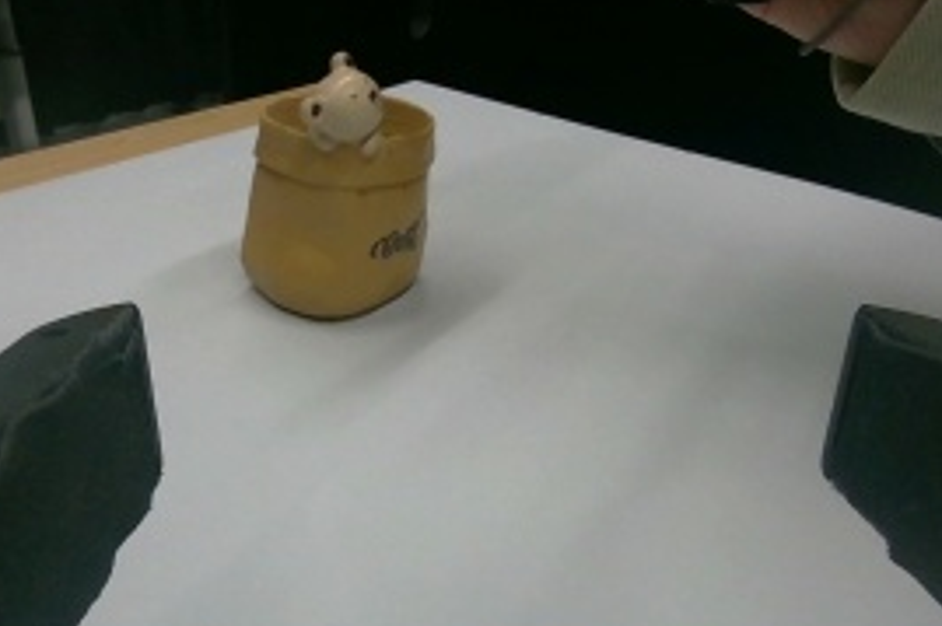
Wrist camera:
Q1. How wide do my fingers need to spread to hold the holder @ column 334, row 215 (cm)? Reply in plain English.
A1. The real-world width of the holder @ column 334, row 215 is close to 7.1 cm.

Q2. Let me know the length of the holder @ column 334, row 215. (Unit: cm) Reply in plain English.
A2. The overall length of the holder @ column 334, row 215 works out to 10.2 cm.

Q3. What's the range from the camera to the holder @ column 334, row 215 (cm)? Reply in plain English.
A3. Measured from the camera, the holder @ column 334, row 215 is 30.5 cm away.

